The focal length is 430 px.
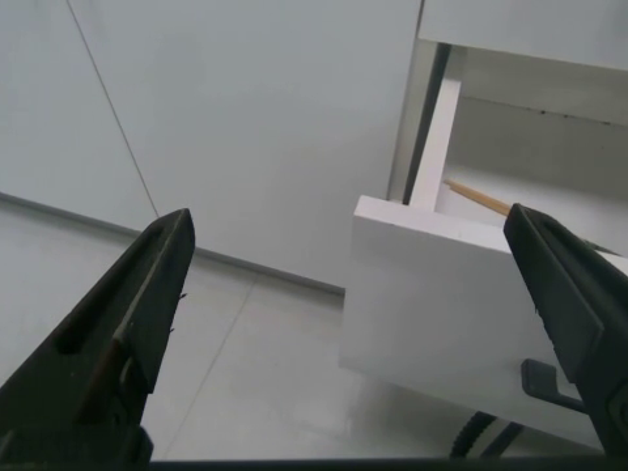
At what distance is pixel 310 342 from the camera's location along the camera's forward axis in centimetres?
77.3

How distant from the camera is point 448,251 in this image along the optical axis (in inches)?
9.85

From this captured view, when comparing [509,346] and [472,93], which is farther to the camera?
[472,93]

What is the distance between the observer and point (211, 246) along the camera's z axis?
0.767m

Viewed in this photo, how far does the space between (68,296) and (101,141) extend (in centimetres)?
37.4

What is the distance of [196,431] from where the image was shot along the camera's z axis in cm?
67.5

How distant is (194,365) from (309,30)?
578 mm

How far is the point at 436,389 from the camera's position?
37.4 centimetres

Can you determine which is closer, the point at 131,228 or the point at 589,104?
the point at 589,104

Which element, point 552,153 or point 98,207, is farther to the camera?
point 98,207

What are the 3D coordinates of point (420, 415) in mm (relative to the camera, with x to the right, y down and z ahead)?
(174, 295, 692)

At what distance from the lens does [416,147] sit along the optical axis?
487mm

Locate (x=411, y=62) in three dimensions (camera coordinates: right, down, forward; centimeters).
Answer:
(9.4, -16.9, 41.4)

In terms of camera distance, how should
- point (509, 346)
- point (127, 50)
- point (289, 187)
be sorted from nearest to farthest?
point (509, 346) → point (127, 50) → point (289, 187)

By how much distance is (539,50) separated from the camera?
366 mm

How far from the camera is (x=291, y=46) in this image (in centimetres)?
44.0

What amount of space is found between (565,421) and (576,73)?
0.439 m

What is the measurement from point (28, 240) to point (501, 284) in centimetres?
100.8

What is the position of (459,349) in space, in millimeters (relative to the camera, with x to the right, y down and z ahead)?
(109, 86, 318)

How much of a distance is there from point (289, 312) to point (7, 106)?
568 millimetres

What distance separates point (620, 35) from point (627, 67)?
2.9 centimetres

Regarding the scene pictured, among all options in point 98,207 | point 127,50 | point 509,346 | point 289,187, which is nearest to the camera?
point 509,346

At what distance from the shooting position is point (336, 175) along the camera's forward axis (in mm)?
551
